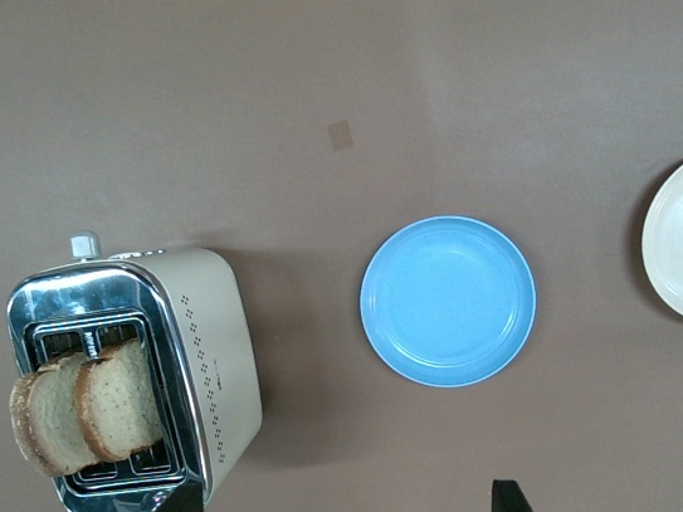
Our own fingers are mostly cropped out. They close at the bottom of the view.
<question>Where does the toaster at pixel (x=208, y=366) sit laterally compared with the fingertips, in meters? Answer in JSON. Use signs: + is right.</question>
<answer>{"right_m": -0.156}</answer>
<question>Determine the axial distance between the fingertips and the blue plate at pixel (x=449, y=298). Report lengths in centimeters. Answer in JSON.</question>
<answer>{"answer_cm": 40.8}</answer>
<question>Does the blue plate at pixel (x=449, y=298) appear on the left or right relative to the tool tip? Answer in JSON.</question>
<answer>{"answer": "right"}</answer>
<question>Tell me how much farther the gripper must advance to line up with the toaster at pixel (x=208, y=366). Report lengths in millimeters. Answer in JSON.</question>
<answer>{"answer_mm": 300}</answer>
